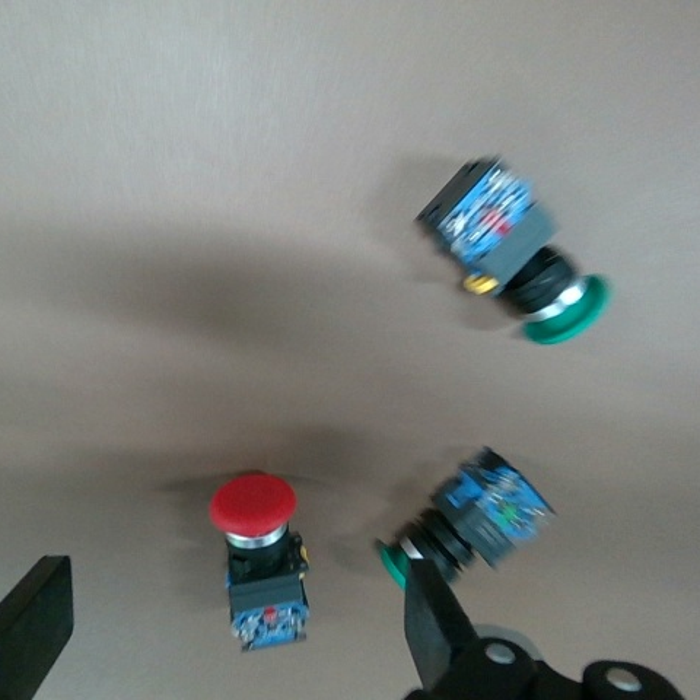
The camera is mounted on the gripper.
1. how wide would u say the red-capped button is
I need it in cm. No need to be exact. Write numbers in words.
four centimetres
